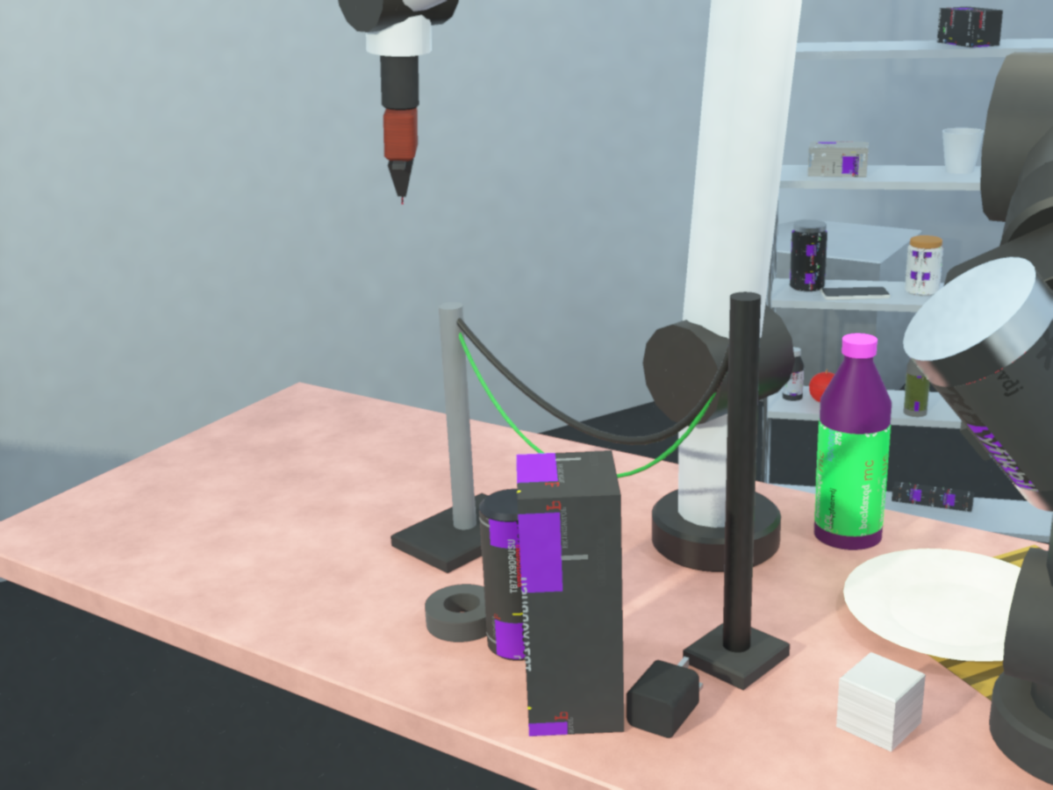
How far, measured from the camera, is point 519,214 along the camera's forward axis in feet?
10.873

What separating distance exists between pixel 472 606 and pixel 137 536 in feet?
1.257

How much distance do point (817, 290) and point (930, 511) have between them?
2.055ft

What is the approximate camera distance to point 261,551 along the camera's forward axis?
1.188 meters

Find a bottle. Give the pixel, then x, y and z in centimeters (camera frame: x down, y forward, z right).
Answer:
[853, 450], at (5.0, 110.6, 29.6)

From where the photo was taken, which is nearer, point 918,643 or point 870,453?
point 918,643

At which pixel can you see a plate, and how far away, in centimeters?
(935, 601), 104.4 centimeters

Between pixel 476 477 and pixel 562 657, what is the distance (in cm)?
46.5

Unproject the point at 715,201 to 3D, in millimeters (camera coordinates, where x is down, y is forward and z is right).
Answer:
(-159, 1005, 156)

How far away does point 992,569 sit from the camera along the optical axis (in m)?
1.074

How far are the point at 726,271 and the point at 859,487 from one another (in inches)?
9.88

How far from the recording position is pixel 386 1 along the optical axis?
4.149ft

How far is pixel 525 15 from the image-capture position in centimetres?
314.6

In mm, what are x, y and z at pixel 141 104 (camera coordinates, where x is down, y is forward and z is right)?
(-648, 2722, -857)

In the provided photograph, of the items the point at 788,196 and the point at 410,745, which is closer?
the point at 410,745

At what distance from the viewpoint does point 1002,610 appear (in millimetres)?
1027

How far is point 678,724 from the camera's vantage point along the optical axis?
2.939ft

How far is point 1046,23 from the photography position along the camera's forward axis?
4177mm

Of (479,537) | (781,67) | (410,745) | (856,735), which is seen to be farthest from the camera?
(410,745)
